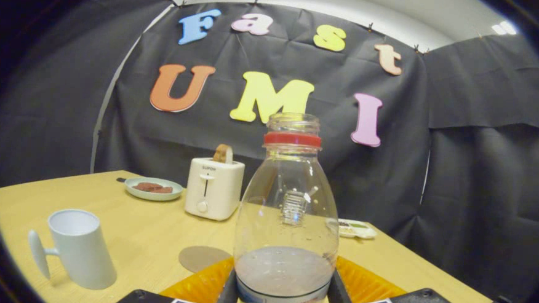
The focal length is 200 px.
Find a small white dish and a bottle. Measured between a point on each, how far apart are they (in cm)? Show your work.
Small white dish: at (155, 196), depth ≈ 50.3 cm
Bottle: at (286, 222), depth ≈ 9.6 cm
Offset in the image plane ≈ 37.3 cm
Depth offset = 50.3 − 9.6 = 40.7 cm
Total distance = √(offset in the image plane² + depth offset²) = √(37.3² + 40.7²) = 55.2 cm
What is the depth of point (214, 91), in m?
0.811
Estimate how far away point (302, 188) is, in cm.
9.9
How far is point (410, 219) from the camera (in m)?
0.937
